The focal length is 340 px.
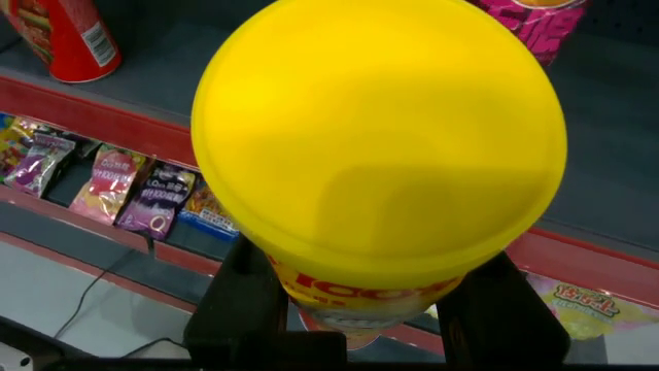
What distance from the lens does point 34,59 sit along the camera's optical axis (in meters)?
0.347

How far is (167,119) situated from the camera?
0.993ft

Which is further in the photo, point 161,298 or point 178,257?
point 161,298

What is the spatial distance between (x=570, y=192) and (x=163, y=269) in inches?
41.70

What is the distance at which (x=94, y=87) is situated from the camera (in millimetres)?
325

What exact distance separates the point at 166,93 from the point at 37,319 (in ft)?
3.847

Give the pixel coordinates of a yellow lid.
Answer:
(375,155)

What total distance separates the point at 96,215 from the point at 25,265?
2.364 feet

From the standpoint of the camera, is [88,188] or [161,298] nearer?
[88,188]

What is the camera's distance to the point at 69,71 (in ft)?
1.018

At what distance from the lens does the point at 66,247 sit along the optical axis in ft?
3.512

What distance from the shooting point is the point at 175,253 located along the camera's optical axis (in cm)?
67.8

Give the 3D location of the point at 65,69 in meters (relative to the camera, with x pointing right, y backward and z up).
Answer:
(-0.237, -0.308, 0.109)

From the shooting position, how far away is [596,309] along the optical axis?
51.1 cm

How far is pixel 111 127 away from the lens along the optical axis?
1.047ft

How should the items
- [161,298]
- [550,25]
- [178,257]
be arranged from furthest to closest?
[161,298] → [178,257] → [550,25]

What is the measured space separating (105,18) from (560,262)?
0.526 metres

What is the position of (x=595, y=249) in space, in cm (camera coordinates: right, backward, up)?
(19.8, -24.8, -4.5)
